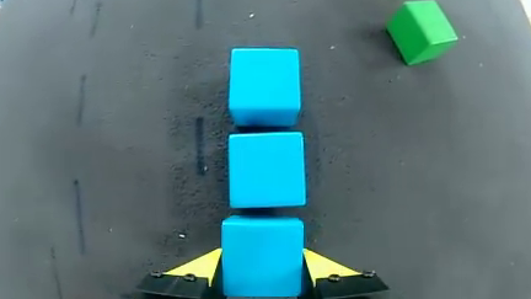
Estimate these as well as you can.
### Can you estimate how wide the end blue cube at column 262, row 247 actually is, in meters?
0.030 m

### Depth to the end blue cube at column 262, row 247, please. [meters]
0.089 m

